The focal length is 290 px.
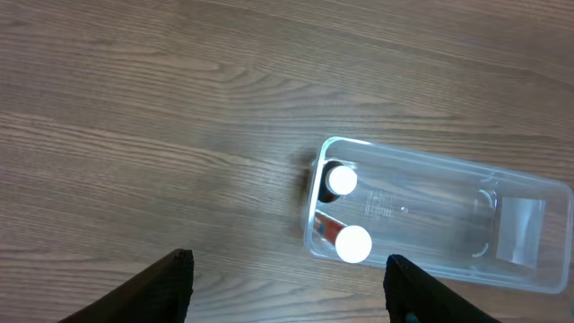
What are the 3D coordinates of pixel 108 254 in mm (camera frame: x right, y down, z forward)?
(-231, 118, 369)

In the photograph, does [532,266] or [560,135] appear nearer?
[532,266]

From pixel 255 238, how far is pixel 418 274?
336 millimetres

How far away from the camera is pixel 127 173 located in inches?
14.99

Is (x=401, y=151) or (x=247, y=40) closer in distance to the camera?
(x=401, y=151)

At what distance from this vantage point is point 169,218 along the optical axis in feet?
1.255

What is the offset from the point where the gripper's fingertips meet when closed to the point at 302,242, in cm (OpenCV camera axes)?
(2.0, 7.7, 30.6)

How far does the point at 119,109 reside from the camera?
1.267ft

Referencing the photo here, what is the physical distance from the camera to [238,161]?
15.75 inches

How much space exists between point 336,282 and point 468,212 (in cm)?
22.7

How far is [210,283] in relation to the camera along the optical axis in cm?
38.2

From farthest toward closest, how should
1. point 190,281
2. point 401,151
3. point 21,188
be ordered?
point 21,188 > point 401,151 > point 190,281

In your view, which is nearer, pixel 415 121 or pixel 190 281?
pixel 190 281

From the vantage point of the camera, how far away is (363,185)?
0.419 metres

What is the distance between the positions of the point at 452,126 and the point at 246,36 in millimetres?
338

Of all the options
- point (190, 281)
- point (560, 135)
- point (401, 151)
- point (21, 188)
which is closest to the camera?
point (190, 281)

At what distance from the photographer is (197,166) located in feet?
1.288

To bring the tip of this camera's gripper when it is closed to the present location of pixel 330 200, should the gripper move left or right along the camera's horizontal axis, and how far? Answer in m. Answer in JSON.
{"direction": "right", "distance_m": 0.049}

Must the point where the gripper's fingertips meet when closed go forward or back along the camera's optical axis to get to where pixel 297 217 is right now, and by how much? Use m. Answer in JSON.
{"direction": "forward", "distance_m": 0.309}

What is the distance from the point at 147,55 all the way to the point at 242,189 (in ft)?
0.741

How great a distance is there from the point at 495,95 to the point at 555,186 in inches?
6.95

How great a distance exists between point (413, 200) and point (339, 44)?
255 mm

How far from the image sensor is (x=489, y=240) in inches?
17.21

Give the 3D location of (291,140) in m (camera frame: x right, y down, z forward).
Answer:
(0.005, -0.031, 0.412)

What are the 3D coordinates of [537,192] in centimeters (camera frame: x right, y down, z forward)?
(32.6, 3.9, 37.7)

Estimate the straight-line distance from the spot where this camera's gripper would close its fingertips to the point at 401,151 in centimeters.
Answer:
26.9

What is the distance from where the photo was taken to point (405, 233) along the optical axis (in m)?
0.422
